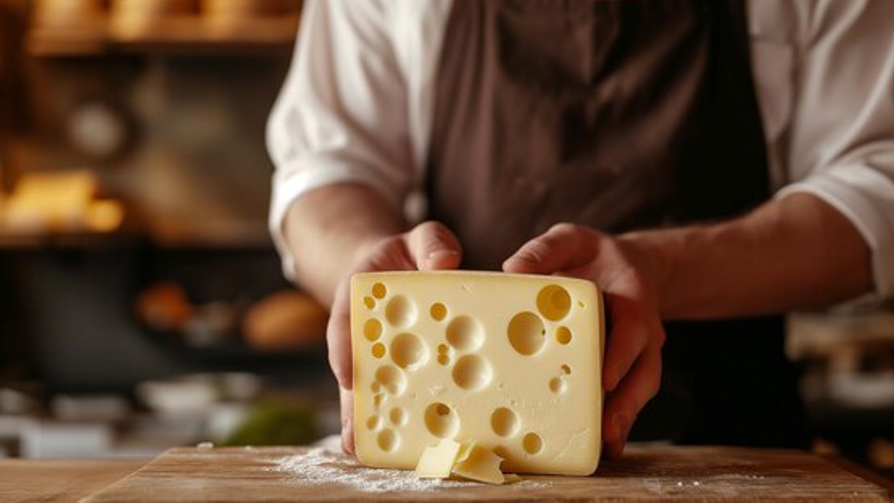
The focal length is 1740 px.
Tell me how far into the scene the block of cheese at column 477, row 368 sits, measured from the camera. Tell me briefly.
Somewhere near 4.4 feet.
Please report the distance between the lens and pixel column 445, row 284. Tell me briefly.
It's about 4.4 feet away.
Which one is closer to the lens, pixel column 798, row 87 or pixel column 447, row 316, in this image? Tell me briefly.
pixel column 447, row 316
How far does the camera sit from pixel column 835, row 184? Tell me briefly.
Somewhere near 5.3 feet.
